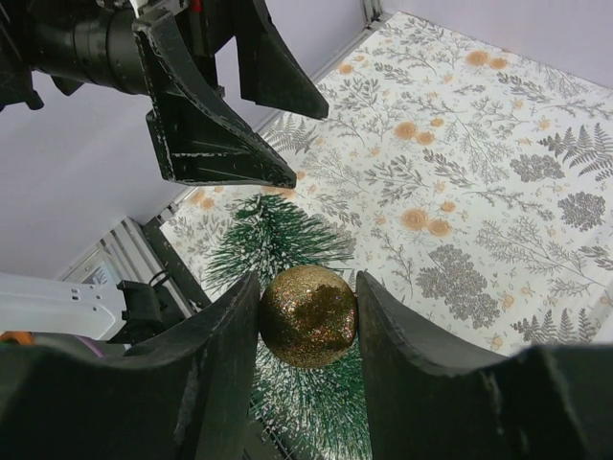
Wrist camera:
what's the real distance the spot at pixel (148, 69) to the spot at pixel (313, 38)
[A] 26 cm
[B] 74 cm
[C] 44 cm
[B] 74 cm
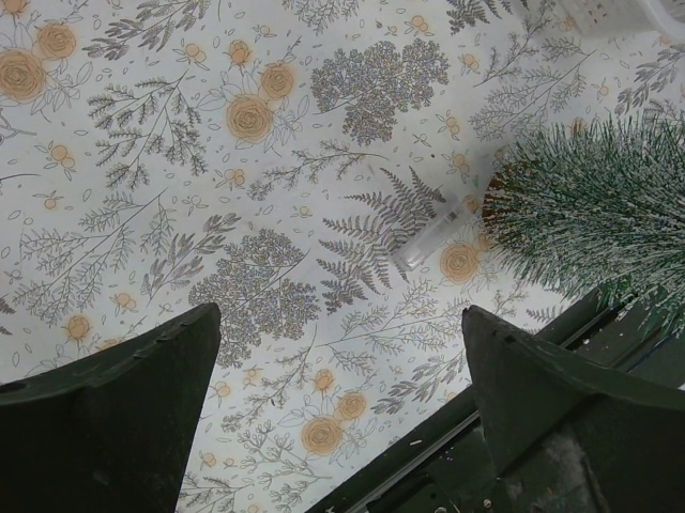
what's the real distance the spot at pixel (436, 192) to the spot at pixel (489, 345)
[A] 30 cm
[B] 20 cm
[A] 30 cm
